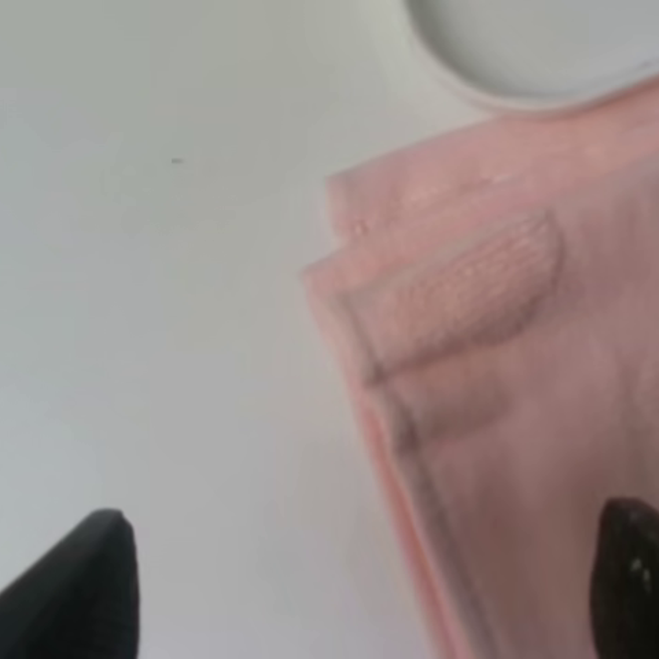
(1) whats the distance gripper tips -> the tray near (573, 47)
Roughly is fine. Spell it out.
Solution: one hundred eighteen millimetres
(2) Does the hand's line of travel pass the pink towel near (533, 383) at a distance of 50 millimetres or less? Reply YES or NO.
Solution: YES
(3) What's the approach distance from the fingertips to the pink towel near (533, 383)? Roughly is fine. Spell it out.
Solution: forty-seven millimetres
